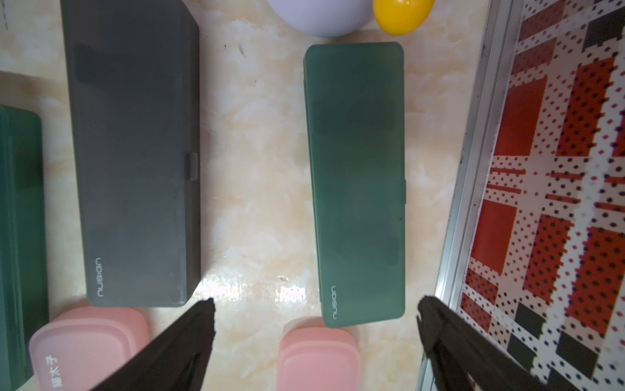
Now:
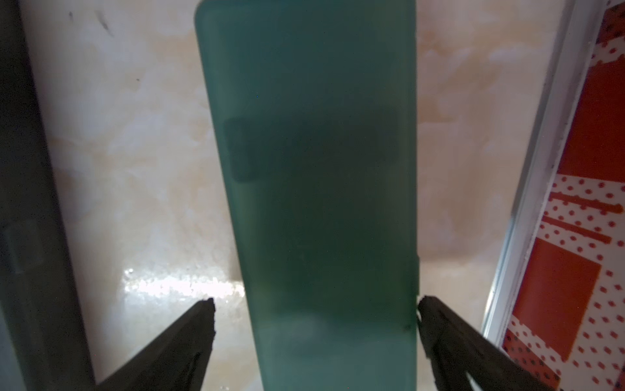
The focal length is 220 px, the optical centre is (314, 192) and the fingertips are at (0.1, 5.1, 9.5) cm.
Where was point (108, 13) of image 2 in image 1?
[244, 45]
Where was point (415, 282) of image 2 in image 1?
[403, 195]
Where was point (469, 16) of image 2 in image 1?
[432, 57]
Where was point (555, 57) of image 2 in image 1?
[477, 80]
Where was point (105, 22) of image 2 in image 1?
[242, 50]
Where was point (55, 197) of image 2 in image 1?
[198, 145]
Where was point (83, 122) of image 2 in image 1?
[222, 103]
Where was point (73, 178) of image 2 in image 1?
[210, 134]
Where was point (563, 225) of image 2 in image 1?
[498, 187]
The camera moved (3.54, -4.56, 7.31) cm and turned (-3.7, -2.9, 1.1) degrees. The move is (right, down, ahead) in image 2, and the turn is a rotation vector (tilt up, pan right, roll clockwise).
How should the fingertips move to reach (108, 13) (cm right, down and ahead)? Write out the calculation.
In image 1: (244, 45)
Lens distortion: small
With the camera's turn undone = (244, 45) rotated by (3.7, 2.9, -1.1) degrees = (250, 27)
Disparity in x = 250 - 108 = 142 px
Pixels from centre = 250 - 314 = -64 px
Depth = (focal length × move right - pixels from centre × move ahead) / disparity = (220 × 3.54 - (-64) × 7.31) / 142 = (778.8 - (-467.84)) / 142 = 1246.64 / 142 = 8.8 cm
Right of the camera ≈ -8.3 cm
Down from the camera ≈ -6.7 cm
From the fingertips = (right, down, depth) - fingertips = (-8.3, -6.7, 8.8) - (0.1, 5.1, 9.5) = (-8.4, -11.8, -0.7) cm
Would closing now pinch that exact spot? no
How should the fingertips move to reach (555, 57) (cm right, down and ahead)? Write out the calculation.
In image 1: (477, 80)
Lens distortion: small
With the camera's turn undone = (477, 80) rotated by (3.7, 2.9, -1.1) degrees = (499, 53)
Disparity in x = 499 - 555 = -56 px
Pixels from centre = 499 - 314 = 185 px
Depth = (focal length × move right - pixels from centre × move ahead) / disparity = (220 × 3.54 - 185 × 7.31) / (-56) = (778.8 - 1352.35) / (-56) = -573.55 / (-56) = 10.2 cm
Right of the camera ≈ 11.3 cm
Down from the camera ≈ -5.9 cm
From the fingertips = (right, down, depth) - fingertips = (11.3, -5.9, 10.2) - (0.1, 5.1, 9.5) = (11.2, -11.0, 0.7) cm
Would closing now pinch that exact spot? no
